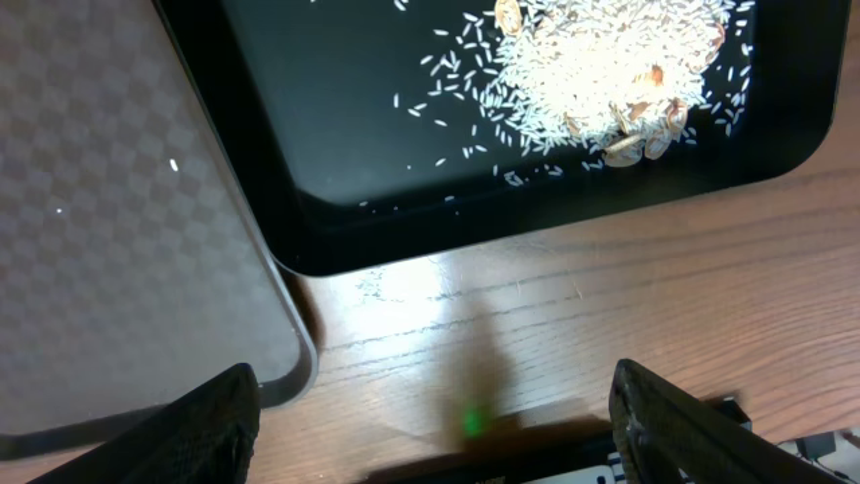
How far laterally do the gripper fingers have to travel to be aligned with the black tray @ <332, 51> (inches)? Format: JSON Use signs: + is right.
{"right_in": -1.9}
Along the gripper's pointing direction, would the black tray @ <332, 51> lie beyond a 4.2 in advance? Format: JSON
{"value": true}
